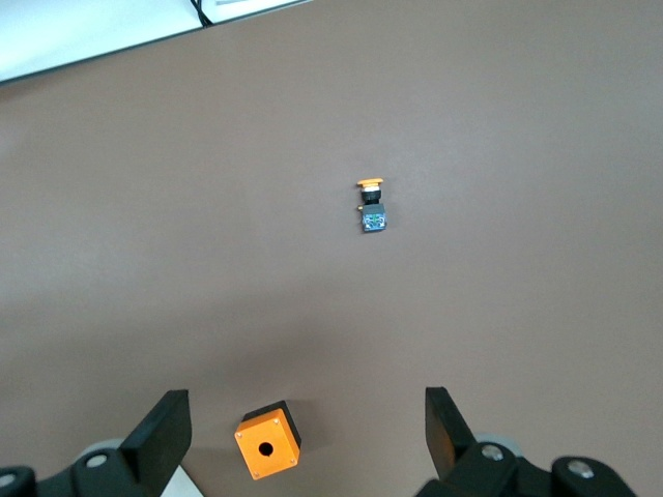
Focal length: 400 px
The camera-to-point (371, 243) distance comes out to 63.1 centimeters.
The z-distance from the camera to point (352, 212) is 62.9 centimeters.
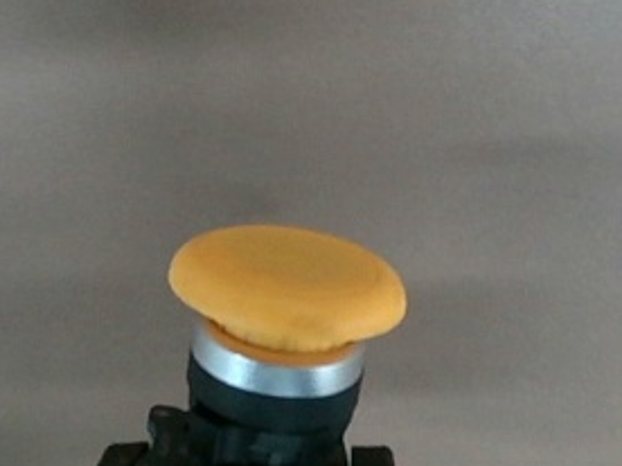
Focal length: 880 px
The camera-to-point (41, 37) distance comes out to 21.0 centimeters.
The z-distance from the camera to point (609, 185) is 21.4 centimeters.
